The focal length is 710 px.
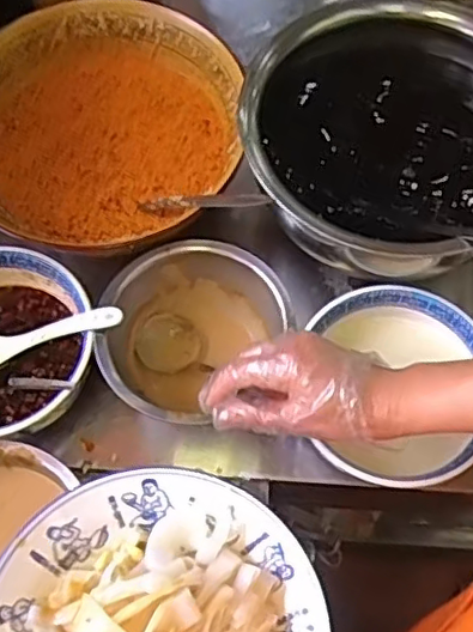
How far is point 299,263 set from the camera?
0.752 m

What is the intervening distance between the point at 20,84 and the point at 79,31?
82 mm

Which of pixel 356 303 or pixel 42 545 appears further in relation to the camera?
pixel 356 303

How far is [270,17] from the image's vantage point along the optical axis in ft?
2.593

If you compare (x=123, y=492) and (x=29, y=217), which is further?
(x=29, y=217)

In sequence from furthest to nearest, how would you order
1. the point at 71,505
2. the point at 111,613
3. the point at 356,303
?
the point at 356,303 → the point at 71,505 → the point at 111,613

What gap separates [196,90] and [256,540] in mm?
498

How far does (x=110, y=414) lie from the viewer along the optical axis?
2.238 ft

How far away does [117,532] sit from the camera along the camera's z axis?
0.445 meters

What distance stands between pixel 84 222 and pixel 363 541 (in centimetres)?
85.3

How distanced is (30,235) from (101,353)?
12.5cm

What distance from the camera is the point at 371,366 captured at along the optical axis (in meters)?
0.522

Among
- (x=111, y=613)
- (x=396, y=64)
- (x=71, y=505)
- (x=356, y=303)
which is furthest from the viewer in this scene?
(x=396, y=64)

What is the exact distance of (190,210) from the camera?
0.650m

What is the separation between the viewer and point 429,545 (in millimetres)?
1274

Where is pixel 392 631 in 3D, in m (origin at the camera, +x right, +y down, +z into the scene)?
(0.289, 0.585, 1.289)

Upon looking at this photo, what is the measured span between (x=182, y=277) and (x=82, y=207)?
0.120 metres

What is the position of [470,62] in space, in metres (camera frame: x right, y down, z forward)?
(0.236, -0.255, 0.727)

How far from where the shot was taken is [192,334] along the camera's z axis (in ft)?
2.293

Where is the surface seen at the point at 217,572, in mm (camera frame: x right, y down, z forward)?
(-11, 154, 419)

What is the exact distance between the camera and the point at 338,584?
1.304m

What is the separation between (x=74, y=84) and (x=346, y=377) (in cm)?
45.8

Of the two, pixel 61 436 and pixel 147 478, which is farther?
pixel 61 436
